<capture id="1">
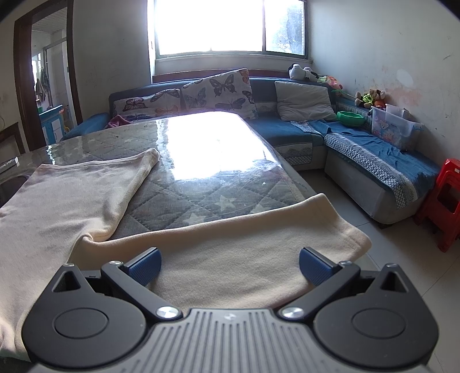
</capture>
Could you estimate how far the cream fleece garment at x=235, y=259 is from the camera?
The cream fleece garment at x=235, y=259 sits about 163 mm away.
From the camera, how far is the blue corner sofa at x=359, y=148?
I'd say 1214 mm.
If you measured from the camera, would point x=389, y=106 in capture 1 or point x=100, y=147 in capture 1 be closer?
Point x=100, y=147 in capture 1, I think.
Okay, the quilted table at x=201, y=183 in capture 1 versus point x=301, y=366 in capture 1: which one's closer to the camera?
That would be point x=301, y=366 in capture 1.
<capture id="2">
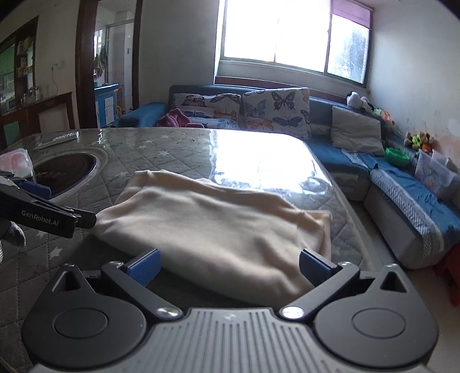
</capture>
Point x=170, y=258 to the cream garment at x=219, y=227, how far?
~68 mm
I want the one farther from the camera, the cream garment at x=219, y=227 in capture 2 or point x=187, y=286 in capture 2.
The cream garment at x=219, y=227 in capture 2 is deeper.
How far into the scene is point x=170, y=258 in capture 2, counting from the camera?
Approximately 185 mm.
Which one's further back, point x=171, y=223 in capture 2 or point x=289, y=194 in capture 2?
Point x=289, y=194 in capture 2, I'd say.
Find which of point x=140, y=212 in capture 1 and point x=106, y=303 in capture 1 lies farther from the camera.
My answer is point x=140, y=212 in capture 1.
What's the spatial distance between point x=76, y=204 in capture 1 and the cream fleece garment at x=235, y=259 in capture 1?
215 mm or so.
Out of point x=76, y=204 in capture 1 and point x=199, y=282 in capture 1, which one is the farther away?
Point x=76, y=204 in capture 1 sits farther back.
